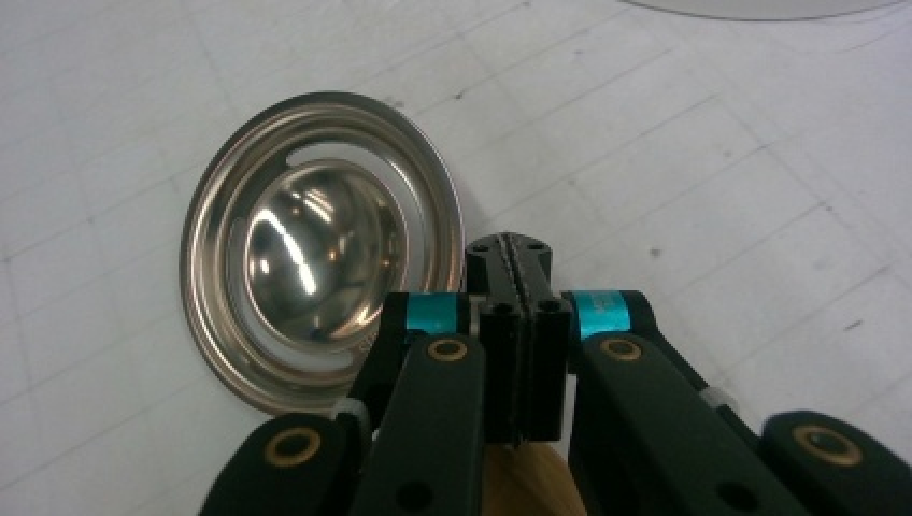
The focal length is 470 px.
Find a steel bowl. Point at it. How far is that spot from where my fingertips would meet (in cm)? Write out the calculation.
Where the fingertips would meet: pixel (491, 293), depth ~ 11.2 cm
Steel bowl: pixel (323, 224), depth ~ 10.9 cm
Forward = object depth - fingertip depth = 10.9 - 11.2 = -0.3 cm
Right of the fingertips ~ -3.9 cm
Down from the fingertips ~ -1.6 cm
Straight-line distance = sqrt(forward**2 + right**2 + down**2) = sqrt((-0.3)**2 + (-3.9)**2 + (-1.6)**2) = 4.2 cm
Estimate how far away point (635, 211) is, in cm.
11.7
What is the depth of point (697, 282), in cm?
10.9
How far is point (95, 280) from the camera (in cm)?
12.3
